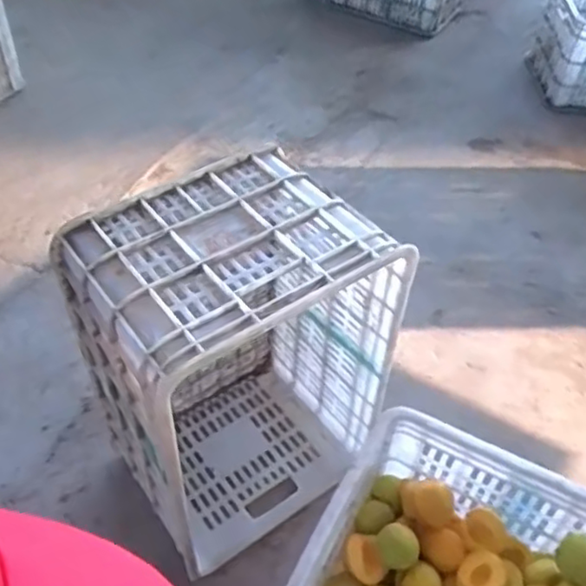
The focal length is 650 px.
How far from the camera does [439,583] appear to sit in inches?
34.71

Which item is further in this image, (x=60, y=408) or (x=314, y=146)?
(x=314, y=146)

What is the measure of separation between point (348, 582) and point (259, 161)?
58.5 centimetres

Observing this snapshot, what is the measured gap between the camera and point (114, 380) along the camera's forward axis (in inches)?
33.39

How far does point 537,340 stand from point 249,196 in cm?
78.2

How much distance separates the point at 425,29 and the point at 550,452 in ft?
5.212

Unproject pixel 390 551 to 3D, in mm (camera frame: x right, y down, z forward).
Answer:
(132, 352, 887)

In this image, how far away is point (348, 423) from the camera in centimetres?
110.2

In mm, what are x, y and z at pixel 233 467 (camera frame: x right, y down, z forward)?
(-102, 298, 1107)

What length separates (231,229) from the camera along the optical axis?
2.607ft

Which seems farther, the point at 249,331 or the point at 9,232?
the point at 9,232

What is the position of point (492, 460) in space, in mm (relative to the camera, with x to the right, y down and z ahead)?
(261, 220, 857)

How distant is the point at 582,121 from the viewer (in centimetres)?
195.5

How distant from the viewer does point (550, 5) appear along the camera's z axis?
2015 millimetres

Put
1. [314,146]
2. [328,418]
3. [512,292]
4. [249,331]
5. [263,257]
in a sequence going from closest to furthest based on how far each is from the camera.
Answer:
1. [249,331]
2. [263,257]
3. [328,418]
4. [512,292]
5. [314,146]

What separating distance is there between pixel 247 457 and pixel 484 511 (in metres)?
0.400

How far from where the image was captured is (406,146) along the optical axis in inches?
71.21

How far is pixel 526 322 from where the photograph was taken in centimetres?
141.3

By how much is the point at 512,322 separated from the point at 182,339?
977mm

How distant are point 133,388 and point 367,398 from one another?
1.283ft

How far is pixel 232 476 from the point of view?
1099 millimetres

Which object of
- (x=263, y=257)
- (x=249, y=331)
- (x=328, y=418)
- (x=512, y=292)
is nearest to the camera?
(x=249, y=331)
